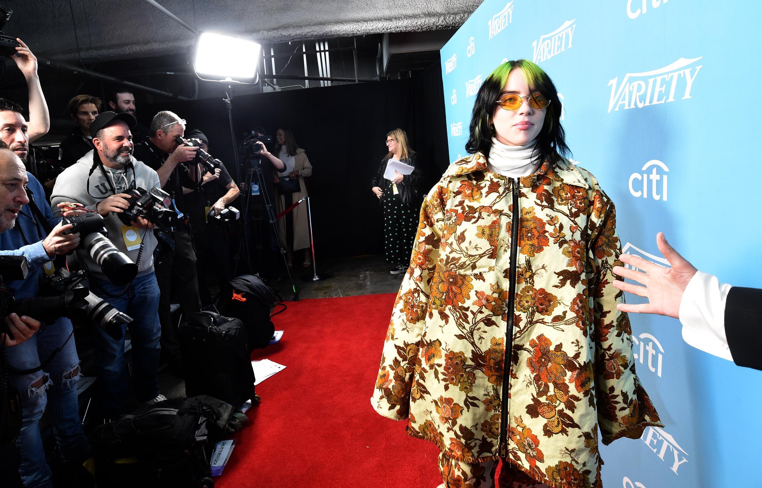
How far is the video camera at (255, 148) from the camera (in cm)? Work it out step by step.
Opposite edges: (241, 144), (272, 144)
Actual size ≈ 28.5 cm
Apparent size = 272 − 241 = 31 px
Focal length ≈ 420 px
Depth = focal length × actual size / apparent size = 420 × 28.5 / 31 = 386.1 cm
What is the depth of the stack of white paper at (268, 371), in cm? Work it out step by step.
Opposite edges: (252, 367), (286, 367)
Actual size ≈ 21.8 cm
Apparent size = 286 − 252 = 34 px
Depth = focal length × actual size / apparent size = 420 × 21.8 / 34 = 269.3 cm
